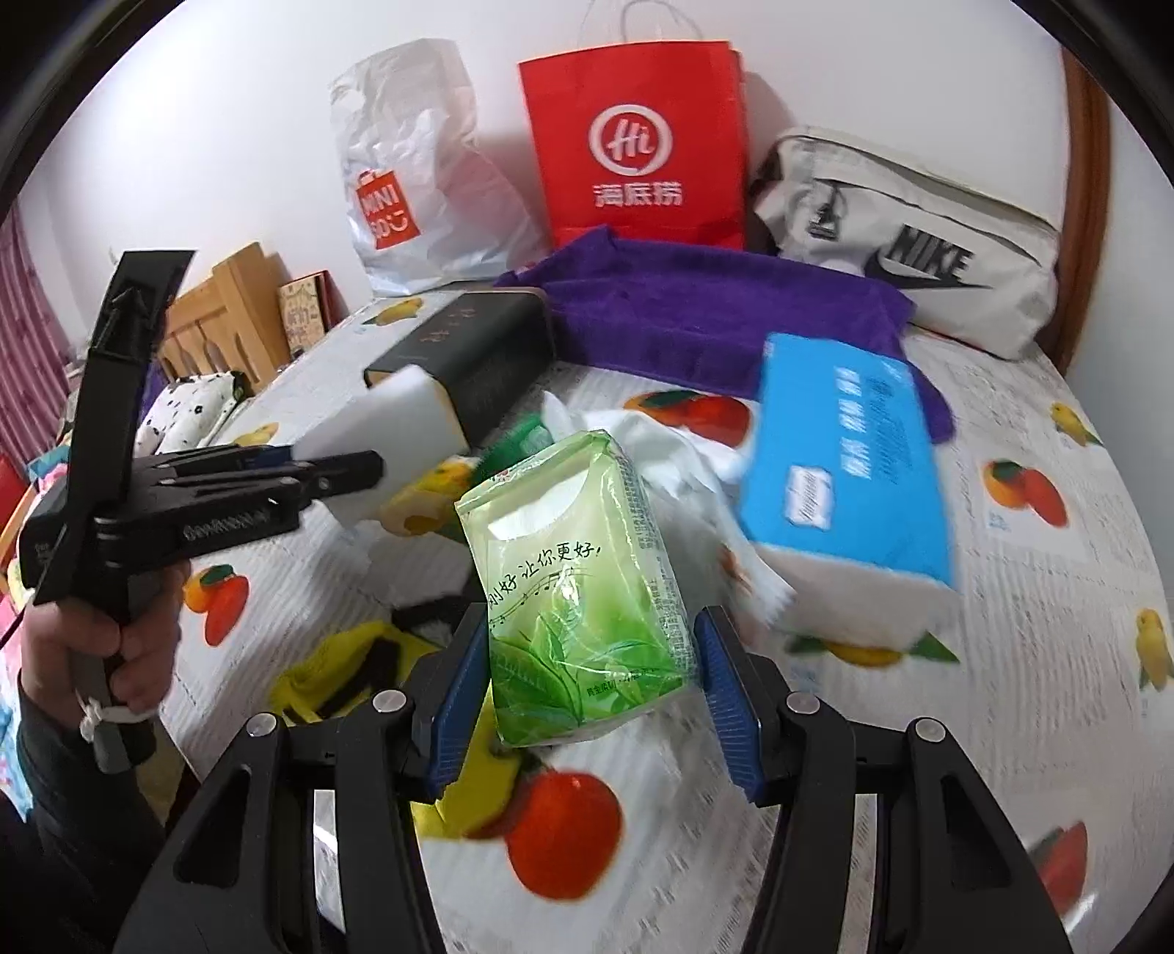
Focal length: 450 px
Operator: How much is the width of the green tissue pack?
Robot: 4.7 cm
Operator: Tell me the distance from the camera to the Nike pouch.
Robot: 31.6 cm
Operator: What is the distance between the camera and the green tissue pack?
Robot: 10.4 cm
